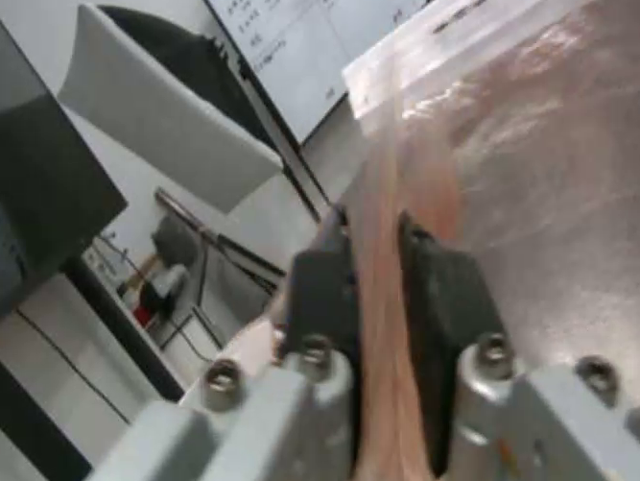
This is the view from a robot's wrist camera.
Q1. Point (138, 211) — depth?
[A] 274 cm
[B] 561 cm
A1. [A]

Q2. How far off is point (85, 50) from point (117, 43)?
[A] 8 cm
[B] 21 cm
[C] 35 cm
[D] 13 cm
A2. [D]

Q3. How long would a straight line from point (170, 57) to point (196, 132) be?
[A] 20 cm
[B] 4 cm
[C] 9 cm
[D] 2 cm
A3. [A]

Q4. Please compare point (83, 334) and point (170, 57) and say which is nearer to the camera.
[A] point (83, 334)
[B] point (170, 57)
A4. [A]

